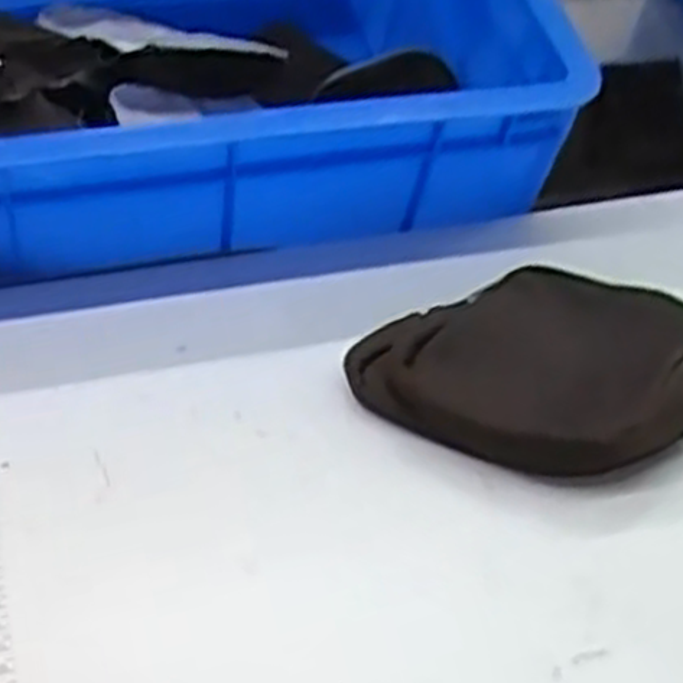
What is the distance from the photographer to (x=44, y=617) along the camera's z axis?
0.368m

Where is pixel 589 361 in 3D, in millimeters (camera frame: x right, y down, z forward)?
(103, 8, 467)

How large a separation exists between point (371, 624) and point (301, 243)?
29.3 cm

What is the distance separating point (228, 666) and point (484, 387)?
162 millimetres

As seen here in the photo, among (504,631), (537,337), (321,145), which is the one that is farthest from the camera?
(321,145)

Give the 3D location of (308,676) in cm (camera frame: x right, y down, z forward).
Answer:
(-1.1, 10.6, 34.9)

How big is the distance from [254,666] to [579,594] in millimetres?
114

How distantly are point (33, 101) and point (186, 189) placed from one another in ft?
0.466

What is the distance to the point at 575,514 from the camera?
1.385 ft

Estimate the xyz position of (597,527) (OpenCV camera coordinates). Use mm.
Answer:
(94, 69, 415)

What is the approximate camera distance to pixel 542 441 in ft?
1.419

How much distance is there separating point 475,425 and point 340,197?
20.8 centimetres

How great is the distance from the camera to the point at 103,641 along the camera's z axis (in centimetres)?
36.1

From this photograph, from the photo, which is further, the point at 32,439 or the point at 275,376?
the point at 275,376

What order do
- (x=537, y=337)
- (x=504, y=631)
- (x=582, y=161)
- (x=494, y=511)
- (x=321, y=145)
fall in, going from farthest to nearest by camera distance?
(x=582, y=161), (x=321, y=145), (x=537, y=337), (x=494, y=511), (x=504, y=631)

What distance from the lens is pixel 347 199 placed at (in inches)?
24.03

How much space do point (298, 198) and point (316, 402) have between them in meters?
0.153

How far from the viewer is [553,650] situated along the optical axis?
36.0 cm

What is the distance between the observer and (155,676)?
34.8cm

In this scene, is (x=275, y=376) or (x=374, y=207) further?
(x=374, y=207)

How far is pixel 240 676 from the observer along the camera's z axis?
13.78 inches

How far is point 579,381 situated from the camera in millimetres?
454

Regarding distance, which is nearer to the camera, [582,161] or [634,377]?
[634,377]
